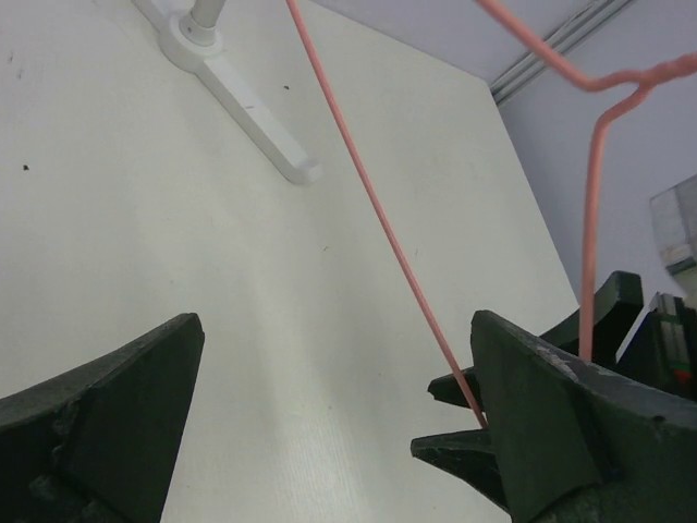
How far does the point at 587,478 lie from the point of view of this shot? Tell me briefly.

Roughly 8.0 cm from the viewpoint.

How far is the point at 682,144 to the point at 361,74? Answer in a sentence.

They're about 50.2 cm apart.

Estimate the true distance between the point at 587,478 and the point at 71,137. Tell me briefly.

About 41.1 cm apart.

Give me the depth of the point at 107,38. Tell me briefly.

Maybe 42.7 cm.

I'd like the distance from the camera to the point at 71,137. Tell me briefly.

Estimated at 36.7 cm.

